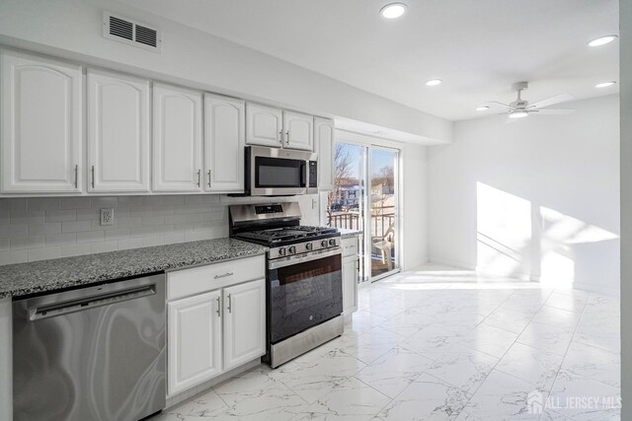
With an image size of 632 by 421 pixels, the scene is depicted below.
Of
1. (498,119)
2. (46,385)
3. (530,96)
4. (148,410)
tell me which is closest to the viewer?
(46,385)

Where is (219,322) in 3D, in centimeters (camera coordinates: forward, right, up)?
(236, -69, -81)

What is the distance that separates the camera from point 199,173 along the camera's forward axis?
8.46ft

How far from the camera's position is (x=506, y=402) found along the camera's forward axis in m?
2.19

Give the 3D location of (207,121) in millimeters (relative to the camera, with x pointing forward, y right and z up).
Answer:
(2600, -855, 702)

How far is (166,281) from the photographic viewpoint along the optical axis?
6.80ft

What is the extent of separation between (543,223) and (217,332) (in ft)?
15.8

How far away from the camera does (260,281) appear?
2602 mm

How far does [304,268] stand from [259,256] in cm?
47

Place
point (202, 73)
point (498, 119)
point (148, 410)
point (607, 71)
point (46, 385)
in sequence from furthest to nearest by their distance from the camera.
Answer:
point (498, 119), point (607, 71), point (202, 73), point (148, 410), point (46, 385)

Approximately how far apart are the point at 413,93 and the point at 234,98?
7.58ft

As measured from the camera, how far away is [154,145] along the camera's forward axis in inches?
91.7

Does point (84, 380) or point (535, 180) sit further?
point (535, 180)

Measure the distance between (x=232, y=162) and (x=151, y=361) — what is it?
5.13 feet

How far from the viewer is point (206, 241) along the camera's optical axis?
290 centimetres

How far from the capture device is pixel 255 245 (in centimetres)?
266

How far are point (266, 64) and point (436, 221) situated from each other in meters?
4.48

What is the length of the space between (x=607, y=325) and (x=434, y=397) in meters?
2.43

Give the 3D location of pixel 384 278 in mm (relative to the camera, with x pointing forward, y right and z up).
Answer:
(5277, 1101, -1093)

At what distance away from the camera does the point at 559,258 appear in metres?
4.73

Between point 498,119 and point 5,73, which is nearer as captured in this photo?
point 5,73

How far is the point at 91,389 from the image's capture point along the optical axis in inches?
70.5
